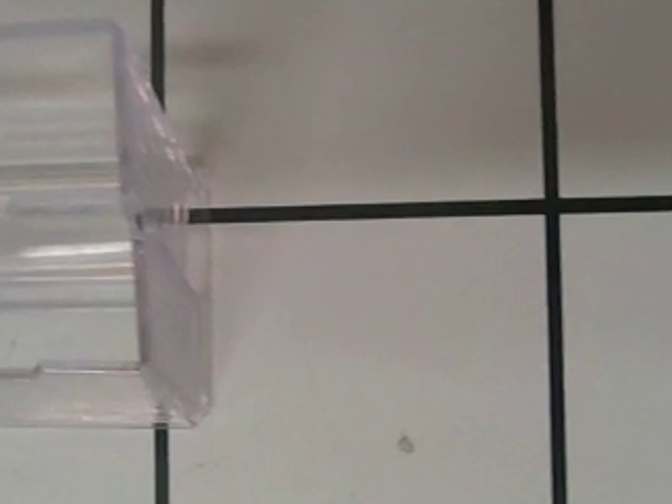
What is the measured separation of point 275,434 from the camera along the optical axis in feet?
0.680

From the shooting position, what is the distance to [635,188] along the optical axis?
0.675ft

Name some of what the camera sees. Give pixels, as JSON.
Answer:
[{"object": "clear plastic tray", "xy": [161, 253]}]

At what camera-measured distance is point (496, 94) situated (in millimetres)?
210

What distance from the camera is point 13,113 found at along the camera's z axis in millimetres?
218

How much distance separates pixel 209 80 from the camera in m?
0.215

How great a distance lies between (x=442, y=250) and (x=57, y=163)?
0.103m

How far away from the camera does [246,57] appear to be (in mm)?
214

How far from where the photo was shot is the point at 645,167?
8.11 inches

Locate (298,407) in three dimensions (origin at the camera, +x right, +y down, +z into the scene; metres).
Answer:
(-0.010, 0.039, 0.207)

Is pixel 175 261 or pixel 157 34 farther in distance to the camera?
pixel 157 34

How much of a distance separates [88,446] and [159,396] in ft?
0.126

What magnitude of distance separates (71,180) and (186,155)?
0.103ft

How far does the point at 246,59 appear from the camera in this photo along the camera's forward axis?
0.214m

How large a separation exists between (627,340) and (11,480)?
0.530 feet

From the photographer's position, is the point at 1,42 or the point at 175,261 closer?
the point at 175,261

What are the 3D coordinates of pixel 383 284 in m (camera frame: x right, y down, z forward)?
(0.012, 0.008, 0.208)
